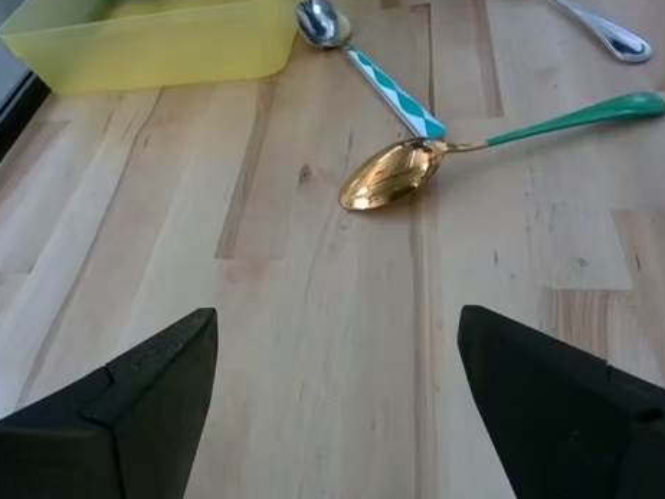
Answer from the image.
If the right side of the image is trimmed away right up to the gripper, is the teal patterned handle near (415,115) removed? yes
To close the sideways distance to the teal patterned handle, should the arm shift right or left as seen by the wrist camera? right
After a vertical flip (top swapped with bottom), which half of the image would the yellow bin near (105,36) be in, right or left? left
